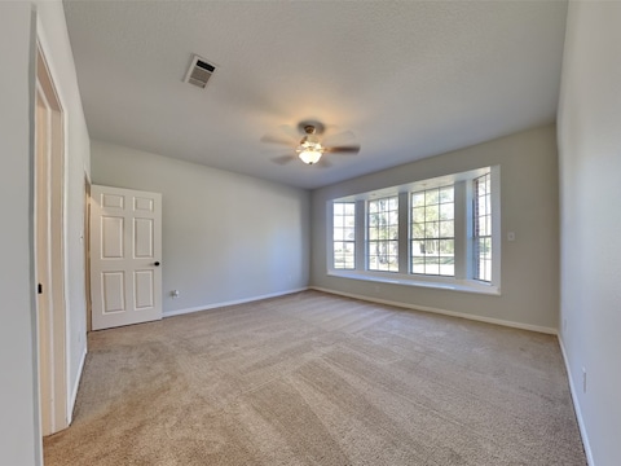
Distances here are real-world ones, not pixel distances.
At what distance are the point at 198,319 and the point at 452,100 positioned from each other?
4.16m

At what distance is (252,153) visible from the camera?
3.93 metres

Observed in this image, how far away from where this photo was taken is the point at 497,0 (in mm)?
1486

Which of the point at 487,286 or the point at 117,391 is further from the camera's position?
the point at 487,286

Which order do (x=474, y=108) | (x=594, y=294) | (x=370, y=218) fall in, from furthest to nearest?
(x=370, y=218) > (x=474, y=108) > (x=594, y=294)

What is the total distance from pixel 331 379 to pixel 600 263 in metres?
1.84

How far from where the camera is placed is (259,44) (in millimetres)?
1868

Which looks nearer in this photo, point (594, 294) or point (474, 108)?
point (594, 294)

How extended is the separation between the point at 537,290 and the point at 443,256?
54.5 inches

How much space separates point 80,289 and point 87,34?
2.03m

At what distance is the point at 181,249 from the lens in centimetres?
438

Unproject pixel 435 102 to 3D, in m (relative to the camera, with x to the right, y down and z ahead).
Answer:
(1.20, -1.24, 2.50)

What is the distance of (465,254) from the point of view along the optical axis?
13.2ft

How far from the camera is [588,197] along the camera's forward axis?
1.44 m

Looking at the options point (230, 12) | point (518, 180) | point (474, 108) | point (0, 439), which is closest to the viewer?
point (0, 439)

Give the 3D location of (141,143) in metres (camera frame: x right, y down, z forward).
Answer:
(-2.22, -1.19, 3.67)

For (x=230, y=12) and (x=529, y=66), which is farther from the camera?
(x=529, y=66)

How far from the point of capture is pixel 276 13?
1.63 meters

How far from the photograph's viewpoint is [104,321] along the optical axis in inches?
139

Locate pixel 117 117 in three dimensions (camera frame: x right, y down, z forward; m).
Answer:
(-2.05, -1.23, 2.96)

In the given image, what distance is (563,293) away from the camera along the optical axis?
255cm

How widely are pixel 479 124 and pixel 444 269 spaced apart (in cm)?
229

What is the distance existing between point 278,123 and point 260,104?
1.27ft
